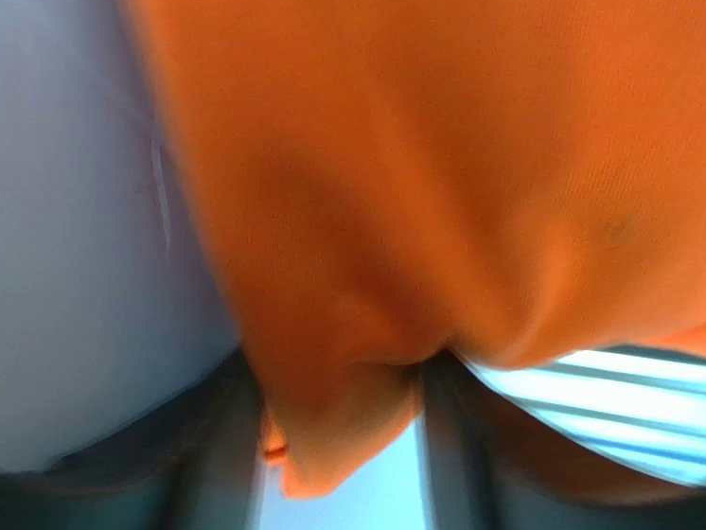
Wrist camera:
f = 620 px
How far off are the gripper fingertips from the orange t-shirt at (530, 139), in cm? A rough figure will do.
Around 7 centimeters.
